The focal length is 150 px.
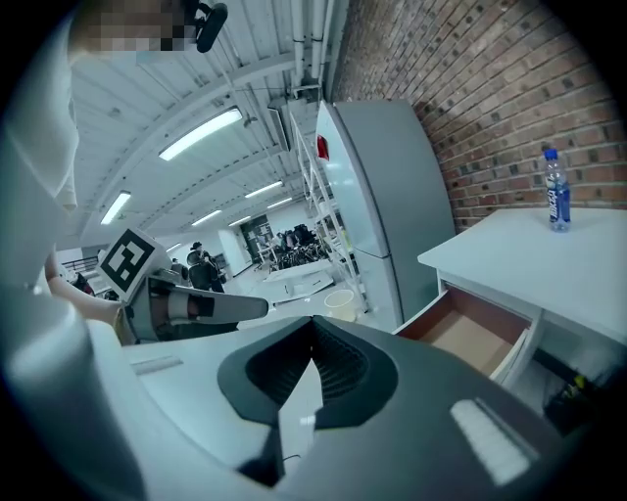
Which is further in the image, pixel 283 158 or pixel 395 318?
pixel 283 158

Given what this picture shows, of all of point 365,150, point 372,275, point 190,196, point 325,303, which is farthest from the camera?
point 190,196

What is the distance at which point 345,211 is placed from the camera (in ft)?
3.209

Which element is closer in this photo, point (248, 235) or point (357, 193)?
point (357, 193)

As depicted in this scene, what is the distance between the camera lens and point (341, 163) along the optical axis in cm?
71.2

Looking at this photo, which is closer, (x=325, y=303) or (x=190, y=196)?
(x=325, y=303)

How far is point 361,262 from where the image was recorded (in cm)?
104.9

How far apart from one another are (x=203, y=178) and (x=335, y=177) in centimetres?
322.1

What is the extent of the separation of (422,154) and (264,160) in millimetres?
3124

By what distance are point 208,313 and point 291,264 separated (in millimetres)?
3213

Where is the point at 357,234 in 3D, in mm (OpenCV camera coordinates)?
(262, -82, 909)

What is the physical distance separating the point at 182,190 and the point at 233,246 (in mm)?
1808

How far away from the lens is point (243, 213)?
11.584 ft

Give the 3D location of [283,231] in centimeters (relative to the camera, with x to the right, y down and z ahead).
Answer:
(-80.9, -40.7, 370.6)

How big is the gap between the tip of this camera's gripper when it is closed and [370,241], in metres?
0.696

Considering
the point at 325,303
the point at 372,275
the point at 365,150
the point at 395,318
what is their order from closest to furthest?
the point at 365,150, the point at 395,318, the point at 372,275, the point at 325,303

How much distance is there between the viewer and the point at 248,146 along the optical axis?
233.0 centimetres

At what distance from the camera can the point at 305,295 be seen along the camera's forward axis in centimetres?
204.0

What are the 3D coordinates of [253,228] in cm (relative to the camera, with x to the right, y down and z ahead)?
(-159.6, -48.6, 362.2)

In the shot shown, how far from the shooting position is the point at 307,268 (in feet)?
7.283

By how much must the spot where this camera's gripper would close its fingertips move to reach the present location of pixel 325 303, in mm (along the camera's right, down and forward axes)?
(98, 445, 1147)

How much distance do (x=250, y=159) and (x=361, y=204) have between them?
299.5 cm

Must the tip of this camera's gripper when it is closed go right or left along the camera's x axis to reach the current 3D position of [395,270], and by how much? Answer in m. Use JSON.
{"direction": "right", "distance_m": 0.408}

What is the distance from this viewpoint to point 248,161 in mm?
2664

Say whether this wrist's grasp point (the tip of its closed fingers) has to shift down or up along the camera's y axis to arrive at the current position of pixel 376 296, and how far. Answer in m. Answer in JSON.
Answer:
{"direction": "down", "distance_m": 0.291}

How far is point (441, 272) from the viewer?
381 millimetres

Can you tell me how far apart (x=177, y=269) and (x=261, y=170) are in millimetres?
3708
